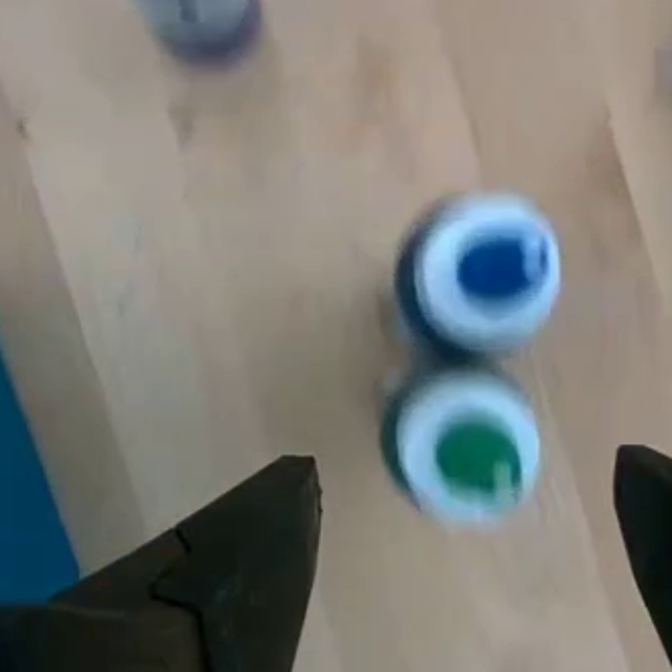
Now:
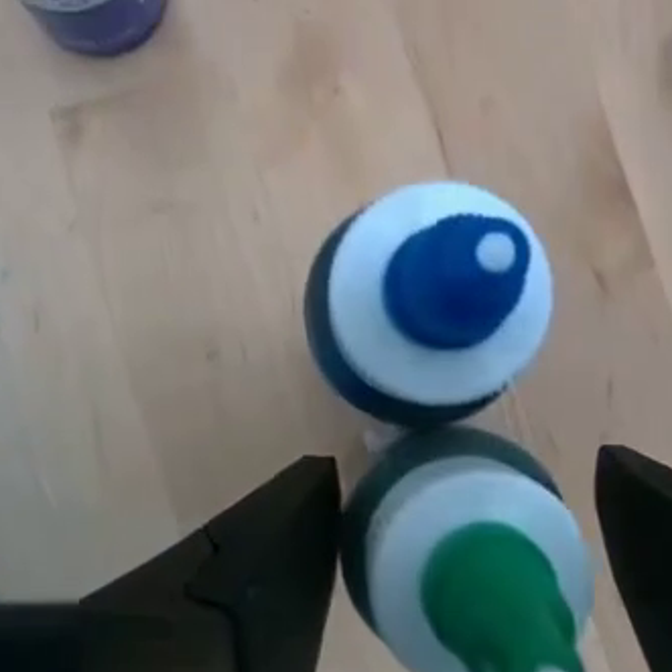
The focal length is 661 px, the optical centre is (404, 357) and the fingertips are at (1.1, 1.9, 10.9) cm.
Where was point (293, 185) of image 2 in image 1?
[358, 171]
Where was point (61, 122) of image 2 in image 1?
[178, 120]
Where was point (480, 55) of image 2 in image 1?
[507, 67]
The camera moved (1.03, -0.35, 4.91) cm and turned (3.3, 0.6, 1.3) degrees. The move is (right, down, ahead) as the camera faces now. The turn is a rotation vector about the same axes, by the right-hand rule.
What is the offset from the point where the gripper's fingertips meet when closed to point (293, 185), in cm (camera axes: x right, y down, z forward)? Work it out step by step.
Same point in image 1: (358, 171)
Lens distortion: small
Corrected for the turn = (358, 171) rotated by (-3.3, -0.6, -1.3) degrees = (348, 212)
Disparity in x = 348 - 293 = 55 px
Pixels from centre = 348 - 404 = -56 px
Depth = (focal length × move right - pixels from centre × move ahead) / disparity = (661 × 1.03 - (-56) × 4.91) / 55 = (680.83 - (-274.96)) / 55 = 955.79 / 55 = 17.4 cm
Right of the camera = (x - centre x) × depth / focal length = (293 - 404) × 17.4 / 661 = -2.9 cm
Down from the camera = (y - centre y) × depth / focal length = (185 - 357) × 17.4 / 661 = -4.5 cm
From the fingertips = (right, down, depth) - fingertips = (-2.9, -4.5, 17.4) - (1.1, 1.9, 10.9) = (-4.0, -6.4, 6.5) cm
Would closing now pinch that exact spot? no
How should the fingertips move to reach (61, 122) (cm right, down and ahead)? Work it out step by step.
Same point in image 1: (178, 120)
Lens distortion: small
Corrected for the turn = (178, 120) rotated by (-3.3, -0.6, -1.3) degrees = (170, 167)
Disparity in x = 170 - 61 = 109 px
Pixels from centre = 170 - 404 = -234 px
Depth = (focal length × move right - pixels from centre × move ahead) / disparity = (661 × 1.03 - (-234) × 4.91) / 109 = (680.83 - (-1148.94)) / 109 = 1829.77 / 109 = 16.8 cm
Right of the camera = (x - centre x) × depth / focal length = (61 - 404) × 16.8 / 661 = -8.7 cm
Down from the camera = (y - centre y) × depth / focal length = (122 - 357) × 16.8 / 661 = -6.0 cm
From the fingertips = (right, down, depth) - fingertips = (-8.7, -6.0, 16.8) - (1.1, 1.9, 10.9) = (-9.8, -7.9, 5.9) cm
Would closing now pinch that exact spot? no
